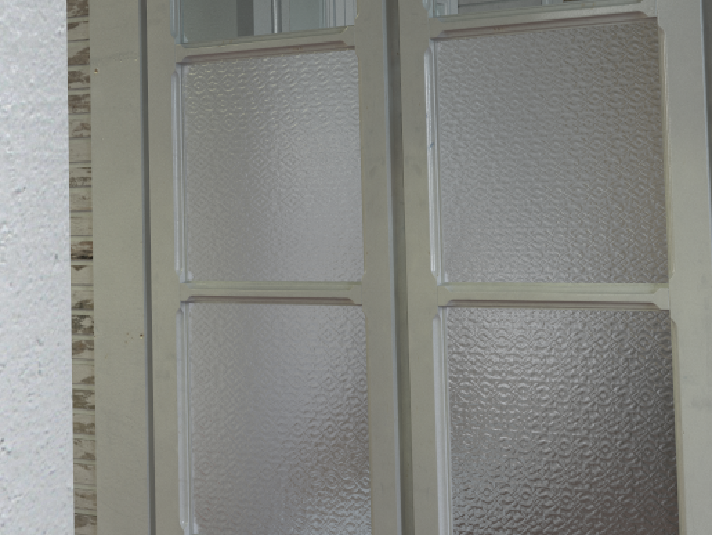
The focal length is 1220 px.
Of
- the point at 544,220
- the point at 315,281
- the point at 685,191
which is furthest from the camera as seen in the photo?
the point at 315,281

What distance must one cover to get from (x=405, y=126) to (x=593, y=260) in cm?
37

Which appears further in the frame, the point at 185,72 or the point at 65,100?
the point at 185,72

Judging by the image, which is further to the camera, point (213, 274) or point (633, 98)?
point (213, 274)

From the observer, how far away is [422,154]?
1888mm

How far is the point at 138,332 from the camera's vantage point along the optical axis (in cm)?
223

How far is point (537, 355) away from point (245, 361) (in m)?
0.54

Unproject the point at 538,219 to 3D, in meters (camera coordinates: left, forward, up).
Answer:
(-0.27, 1.80, 0.07)

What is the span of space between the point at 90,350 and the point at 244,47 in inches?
25.0

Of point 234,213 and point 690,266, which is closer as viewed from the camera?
point 690,266

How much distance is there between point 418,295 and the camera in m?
1.91

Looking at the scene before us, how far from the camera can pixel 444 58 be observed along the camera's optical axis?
1871 mm

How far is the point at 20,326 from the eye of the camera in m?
0.37

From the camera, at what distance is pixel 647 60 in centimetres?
169

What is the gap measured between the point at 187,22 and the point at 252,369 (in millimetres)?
608

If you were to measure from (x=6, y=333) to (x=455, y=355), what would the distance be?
156 centimetres

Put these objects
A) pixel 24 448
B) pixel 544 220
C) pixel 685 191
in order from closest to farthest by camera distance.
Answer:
pixel 24 448 → pixel 685 191 → pixel 544 220

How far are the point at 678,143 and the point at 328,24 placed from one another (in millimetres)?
630

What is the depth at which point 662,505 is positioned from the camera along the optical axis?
173cm

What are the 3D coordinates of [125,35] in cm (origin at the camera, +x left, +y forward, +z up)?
(41, 220, 41)

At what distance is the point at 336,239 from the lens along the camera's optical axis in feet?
6.57

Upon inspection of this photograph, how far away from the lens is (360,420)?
6.57ft

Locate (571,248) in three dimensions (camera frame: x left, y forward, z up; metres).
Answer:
(-0.31, 1.78, 0.03)
